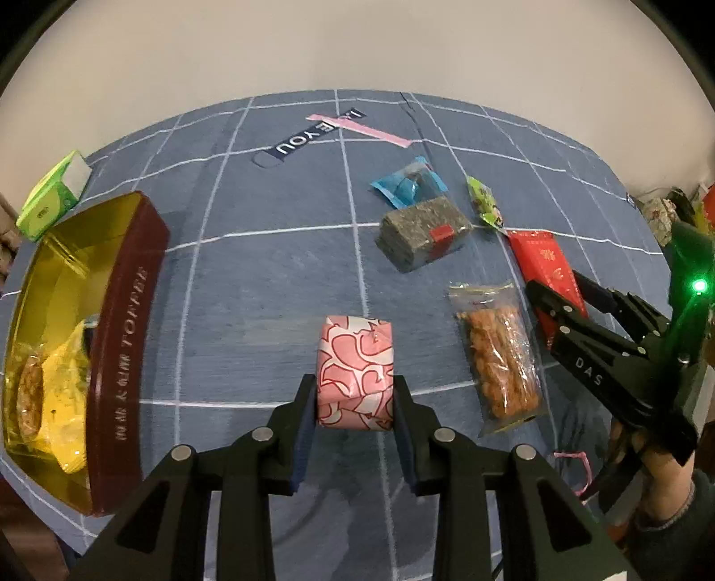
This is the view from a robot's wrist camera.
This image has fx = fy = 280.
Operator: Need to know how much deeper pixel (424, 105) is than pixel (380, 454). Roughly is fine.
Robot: 17 centimetres
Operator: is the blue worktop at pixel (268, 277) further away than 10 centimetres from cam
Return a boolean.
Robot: true
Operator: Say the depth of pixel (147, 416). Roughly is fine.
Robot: 13 centimetres
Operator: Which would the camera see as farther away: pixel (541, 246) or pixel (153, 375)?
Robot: pixel (541, 246)
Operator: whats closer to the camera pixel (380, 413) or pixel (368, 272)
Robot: pixel (380, 413)
